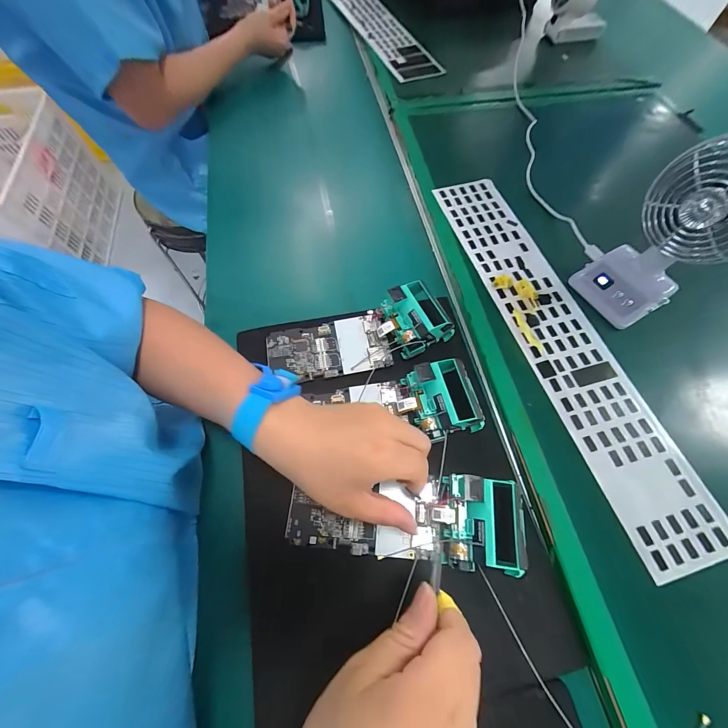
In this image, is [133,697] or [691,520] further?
[691,520]

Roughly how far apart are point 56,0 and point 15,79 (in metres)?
1.192

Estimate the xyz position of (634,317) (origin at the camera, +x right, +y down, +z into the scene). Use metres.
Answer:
(0.287, -0.049, 0.328)

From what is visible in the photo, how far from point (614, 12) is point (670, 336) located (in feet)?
2.750

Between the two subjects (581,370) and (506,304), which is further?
(506,304)

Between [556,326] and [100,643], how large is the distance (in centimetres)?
43.0

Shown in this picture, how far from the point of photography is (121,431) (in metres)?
0.200

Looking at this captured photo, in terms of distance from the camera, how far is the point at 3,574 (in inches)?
5.08

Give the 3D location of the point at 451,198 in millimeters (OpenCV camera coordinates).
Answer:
(119, -225, 421)

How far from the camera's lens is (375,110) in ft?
2.408

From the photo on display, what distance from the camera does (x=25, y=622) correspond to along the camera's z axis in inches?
5.22

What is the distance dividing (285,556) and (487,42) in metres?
0.866

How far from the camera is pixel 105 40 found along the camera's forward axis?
0.363 metres

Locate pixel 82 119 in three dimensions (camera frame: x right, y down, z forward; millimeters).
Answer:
(-481, -418, 529)

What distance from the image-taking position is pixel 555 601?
0.252m

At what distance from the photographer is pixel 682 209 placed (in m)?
0.244

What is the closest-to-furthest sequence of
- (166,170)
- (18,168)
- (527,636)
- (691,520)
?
(527,636)
(691,520)
(166,170)
(18,168)

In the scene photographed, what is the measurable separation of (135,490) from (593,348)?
1.379ft

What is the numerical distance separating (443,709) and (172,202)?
82.6 cm

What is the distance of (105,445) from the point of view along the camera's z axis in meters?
0.185

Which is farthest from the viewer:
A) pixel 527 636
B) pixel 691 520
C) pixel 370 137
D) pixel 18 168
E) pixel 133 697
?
pixel 18 168

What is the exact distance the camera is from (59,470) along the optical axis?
153 millimetres

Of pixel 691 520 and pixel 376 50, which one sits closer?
pixel 691 520
